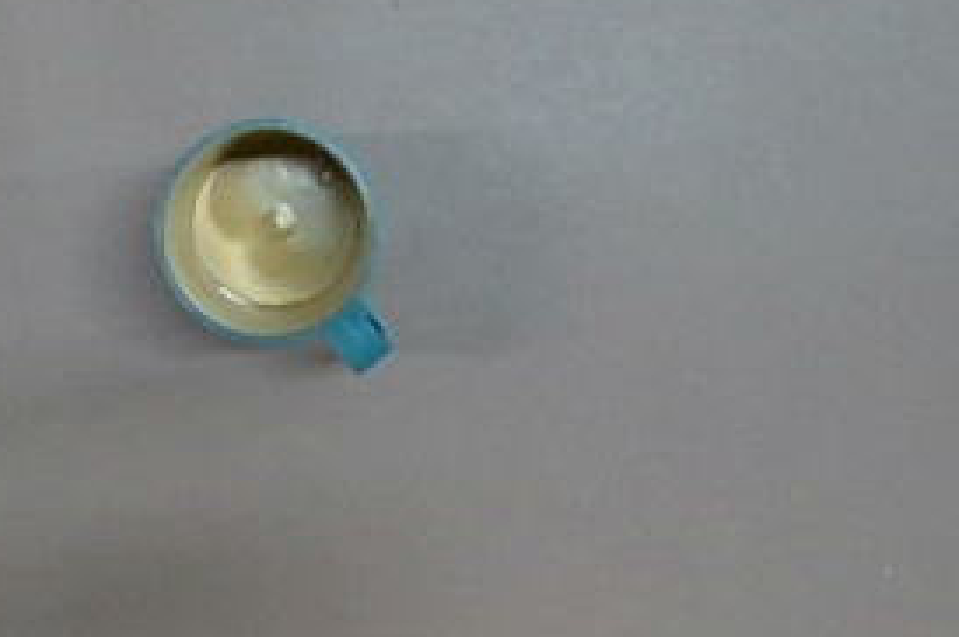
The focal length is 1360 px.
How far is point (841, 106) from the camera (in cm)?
59.1
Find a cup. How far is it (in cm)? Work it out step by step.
Location: (267, 229)
Edge pixels: (256, 119), (275, 343)
Span in pixels = √((275 - 256)² + (343 - 119)²) = 225 px
True span ≈ 9.4 cm
Distance = focal length × true span / span in pixels = 1360 × 9.4 / 225 = 56.8 cm
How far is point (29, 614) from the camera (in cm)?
62.4
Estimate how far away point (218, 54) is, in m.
0.588
